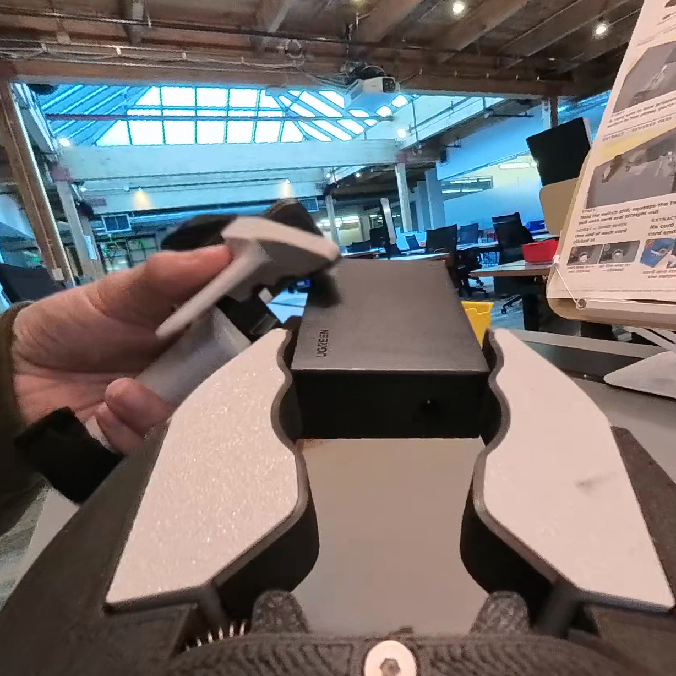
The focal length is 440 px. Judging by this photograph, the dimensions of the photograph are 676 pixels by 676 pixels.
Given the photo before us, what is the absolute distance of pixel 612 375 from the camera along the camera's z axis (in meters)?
0.502

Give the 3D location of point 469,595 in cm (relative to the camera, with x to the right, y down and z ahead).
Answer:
(7.5, 14.7, 23.5)

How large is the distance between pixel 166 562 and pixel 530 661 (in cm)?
5.1

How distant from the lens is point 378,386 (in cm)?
11.3

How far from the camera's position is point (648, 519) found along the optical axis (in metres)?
0.064

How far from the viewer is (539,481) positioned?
73 millimetres

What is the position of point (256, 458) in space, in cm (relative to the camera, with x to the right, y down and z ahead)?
(-1.5, 2.3, 8.4)

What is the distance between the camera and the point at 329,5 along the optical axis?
5.016 meters

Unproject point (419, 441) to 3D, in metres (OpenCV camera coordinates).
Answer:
(0.085, 0.107, 0.438)

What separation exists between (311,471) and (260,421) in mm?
344

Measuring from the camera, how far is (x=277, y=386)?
0.337 feet

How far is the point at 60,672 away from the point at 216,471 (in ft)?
0.108

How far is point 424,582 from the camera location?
0.252 m

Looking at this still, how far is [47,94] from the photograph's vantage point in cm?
560.2

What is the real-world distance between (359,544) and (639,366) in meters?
0.439

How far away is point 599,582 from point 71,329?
8.81 inches

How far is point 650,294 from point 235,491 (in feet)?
1.494

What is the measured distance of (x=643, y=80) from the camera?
0.482 metres
